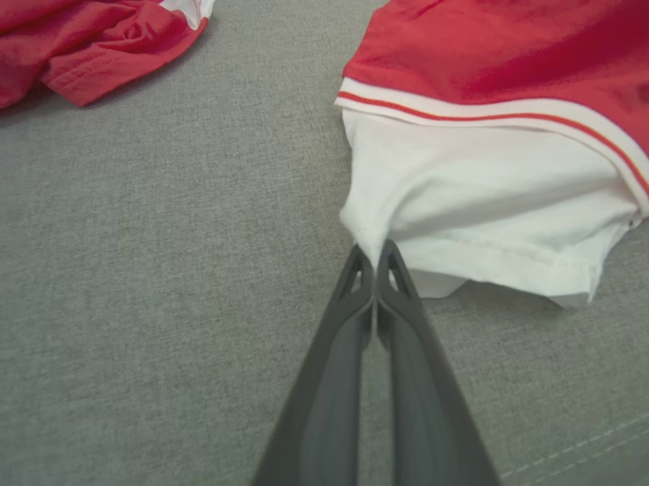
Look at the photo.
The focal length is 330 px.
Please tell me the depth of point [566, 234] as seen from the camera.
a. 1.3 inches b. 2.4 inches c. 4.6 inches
c
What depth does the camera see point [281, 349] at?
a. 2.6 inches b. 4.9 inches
b
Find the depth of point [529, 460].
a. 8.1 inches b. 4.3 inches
b
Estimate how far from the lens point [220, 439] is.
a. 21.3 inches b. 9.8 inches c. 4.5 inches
c
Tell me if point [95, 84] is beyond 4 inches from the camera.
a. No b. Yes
b
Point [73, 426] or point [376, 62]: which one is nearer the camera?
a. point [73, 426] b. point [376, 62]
a
